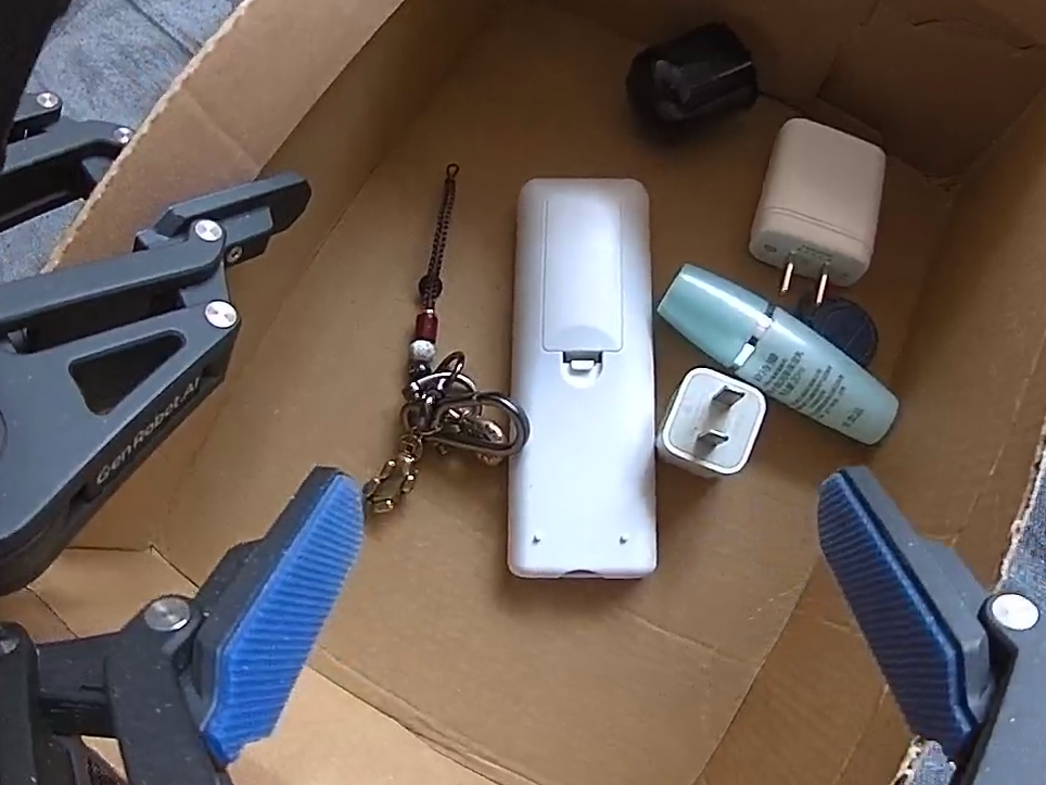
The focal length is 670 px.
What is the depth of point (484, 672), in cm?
19.3
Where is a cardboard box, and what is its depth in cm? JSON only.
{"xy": [495, 762], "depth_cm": 18.3}
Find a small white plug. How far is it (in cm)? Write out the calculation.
Location: (712, 423)
Edges: (692, 472), (730, 377)
Apparent span = √((730 - 692)² + (472 - 377)²) = 102 px
Actual span ≈ 3.0 cm
Depth = focal length × actual span / apparent span = 670 × 3.0 / 102 = 19.7 cm
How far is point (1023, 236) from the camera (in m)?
0.163
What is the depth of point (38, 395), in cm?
8.4
